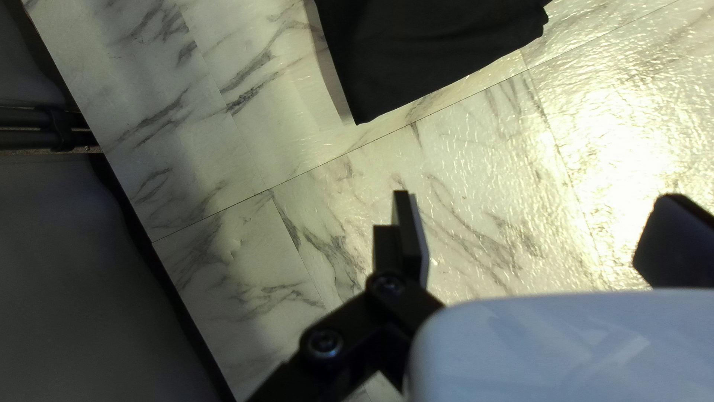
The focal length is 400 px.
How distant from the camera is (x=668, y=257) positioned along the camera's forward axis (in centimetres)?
13.2

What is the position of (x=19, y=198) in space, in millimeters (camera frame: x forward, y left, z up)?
(381, 317, 12)

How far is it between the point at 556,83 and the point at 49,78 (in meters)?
0.55

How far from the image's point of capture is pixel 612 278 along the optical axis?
45.0 cm

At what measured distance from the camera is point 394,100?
1.360 ft

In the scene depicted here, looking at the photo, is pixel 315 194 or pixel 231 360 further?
pixel 231 360

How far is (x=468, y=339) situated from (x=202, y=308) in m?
0.47

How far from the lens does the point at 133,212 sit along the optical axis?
0.48 m

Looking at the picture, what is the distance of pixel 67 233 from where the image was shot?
0.41 metres

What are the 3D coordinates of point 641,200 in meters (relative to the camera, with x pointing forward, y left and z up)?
(0.435, -0.301, 0.013)

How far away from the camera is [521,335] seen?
0.07m

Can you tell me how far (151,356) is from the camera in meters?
0.45

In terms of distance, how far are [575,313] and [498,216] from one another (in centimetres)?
38.7

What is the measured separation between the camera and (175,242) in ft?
1.56

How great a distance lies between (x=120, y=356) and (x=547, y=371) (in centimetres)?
45.7

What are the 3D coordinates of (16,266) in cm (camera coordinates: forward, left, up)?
(35.3, 29.7, -4.7)

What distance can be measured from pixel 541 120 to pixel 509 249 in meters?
0.14

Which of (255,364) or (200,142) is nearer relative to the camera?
(200,142)

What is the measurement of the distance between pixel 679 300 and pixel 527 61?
39.6cm

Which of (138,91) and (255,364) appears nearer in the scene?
(138,91)

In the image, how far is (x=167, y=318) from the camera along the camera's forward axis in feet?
1.59
